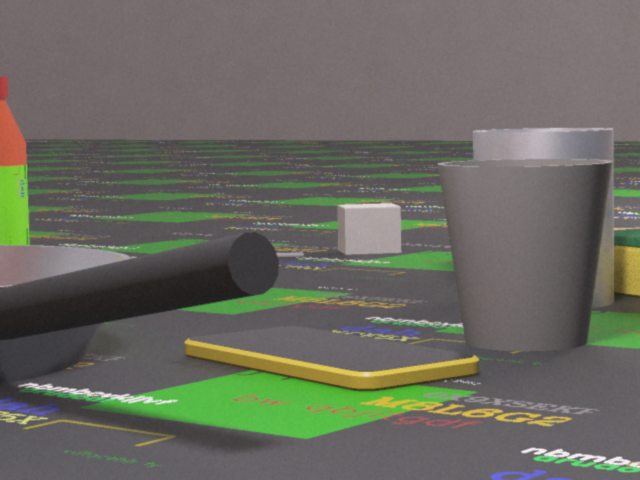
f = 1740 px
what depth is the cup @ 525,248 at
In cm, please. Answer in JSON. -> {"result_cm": 80}
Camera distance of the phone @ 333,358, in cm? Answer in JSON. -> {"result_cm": 75}
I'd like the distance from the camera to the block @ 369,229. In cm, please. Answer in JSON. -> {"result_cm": 130}
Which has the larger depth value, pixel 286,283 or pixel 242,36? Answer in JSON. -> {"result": "pixel 242,36"}
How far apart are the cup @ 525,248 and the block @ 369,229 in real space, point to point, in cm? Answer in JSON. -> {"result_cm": 51}
